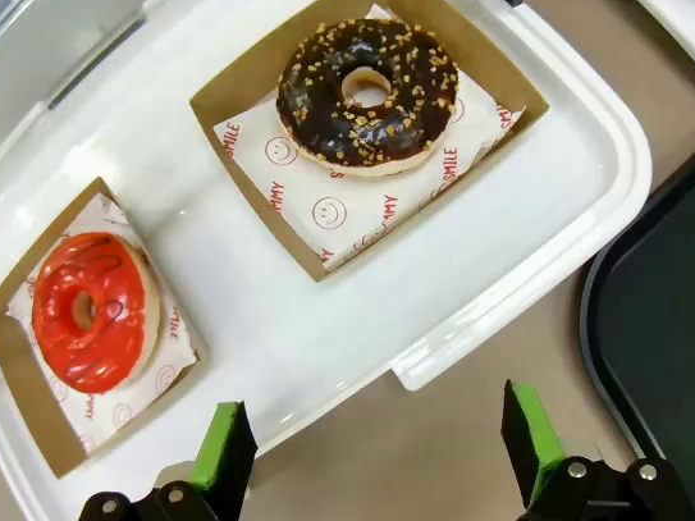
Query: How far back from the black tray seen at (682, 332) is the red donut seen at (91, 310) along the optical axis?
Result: 3.8 cm
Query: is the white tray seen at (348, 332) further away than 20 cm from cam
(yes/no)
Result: yes
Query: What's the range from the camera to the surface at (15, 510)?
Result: 27.2 cm
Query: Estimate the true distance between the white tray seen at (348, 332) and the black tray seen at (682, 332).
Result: 18.7 cm
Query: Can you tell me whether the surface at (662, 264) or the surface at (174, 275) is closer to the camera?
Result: the surface at (662, 264)
